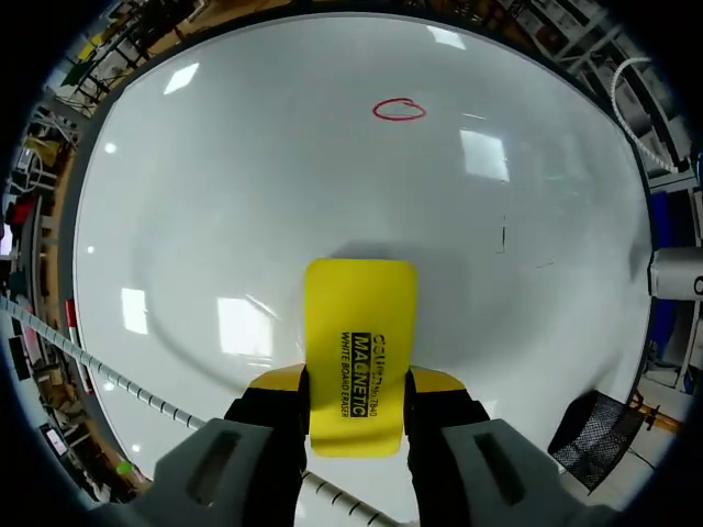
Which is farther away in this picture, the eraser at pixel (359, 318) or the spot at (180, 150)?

The spot at (180, 150).

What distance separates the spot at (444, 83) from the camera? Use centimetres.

12.6 centimetres.

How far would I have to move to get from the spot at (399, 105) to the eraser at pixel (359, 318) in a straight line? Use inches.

5.3 inches.

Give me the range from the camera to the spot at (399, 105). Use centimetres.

12.5 centimetres.

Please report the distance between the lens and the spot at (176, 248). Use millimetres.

121 millimetres.

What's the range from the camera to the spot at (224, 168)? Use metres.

0.122 metres.

